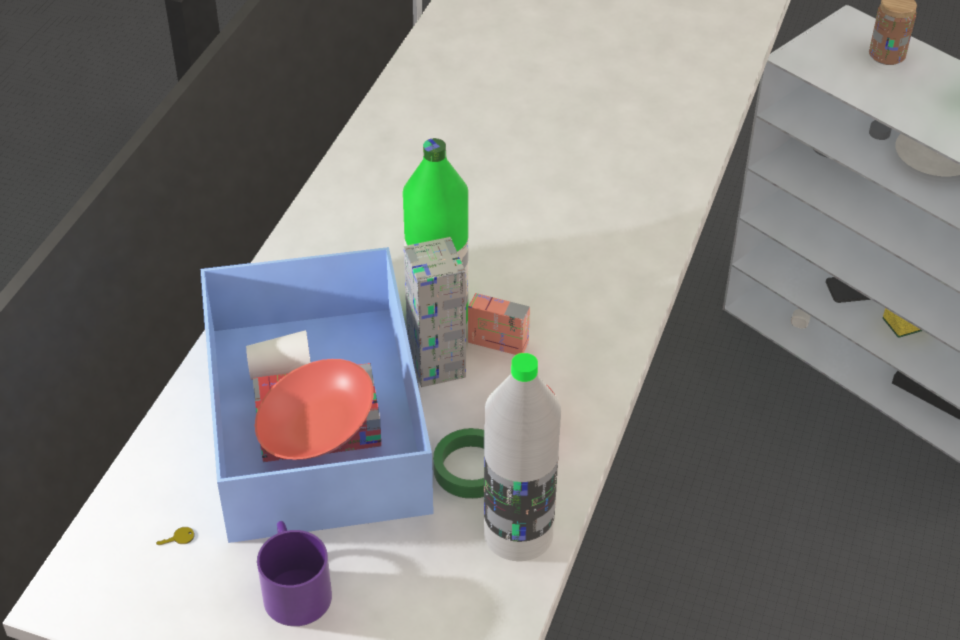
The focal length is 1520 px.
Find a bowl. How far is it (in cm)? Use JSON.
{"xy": [314, 409], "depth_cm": 196.0}
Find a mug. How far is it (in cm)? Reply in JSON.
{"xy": [294, 567], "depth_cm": 186.7}
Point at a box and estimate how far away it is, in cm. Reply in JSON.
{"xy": [436, 311], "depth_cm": 199.8}
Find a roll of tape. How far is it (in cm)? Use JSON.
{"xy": [449, 447], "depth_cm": 199.7}
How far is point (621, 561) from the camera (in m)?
2.968
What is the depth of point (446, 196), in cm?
199.4
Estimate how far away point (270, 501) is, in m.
1.861
